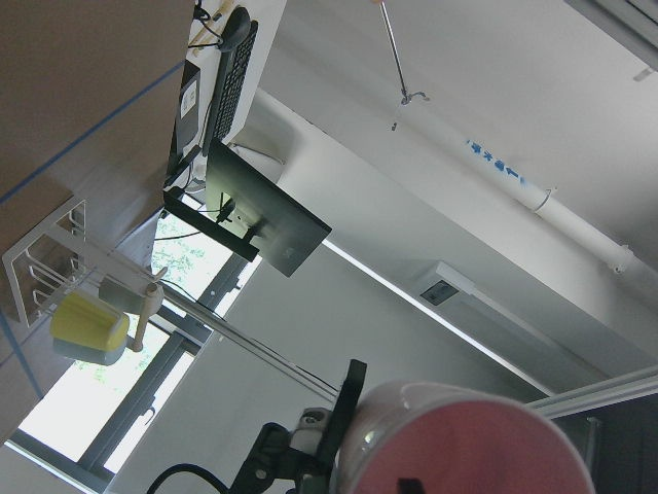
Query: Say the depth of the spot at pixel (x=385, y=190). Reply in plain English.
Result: From where the picture was taken, the spot at pixel (x=385, y=190) is about 247.2 cm away.
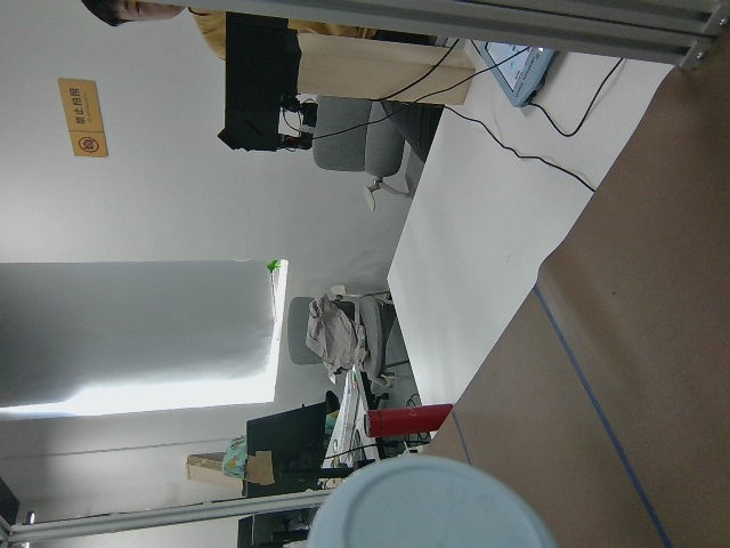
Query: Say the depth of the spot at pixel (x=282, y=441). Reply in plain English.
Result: From where the picture was taken, the spot at pixel (x=282, y=441) is about 213.1 cm away.
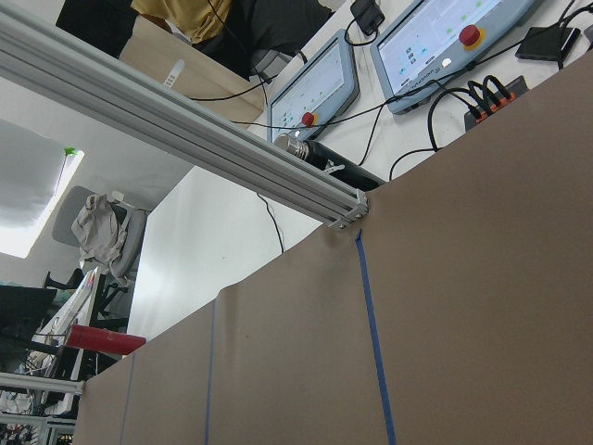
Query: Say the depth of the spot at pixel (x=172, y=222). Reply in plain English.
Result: From where the picture was taken, the spot at pixel (x=172, y=222) is about 154.8 cm away.
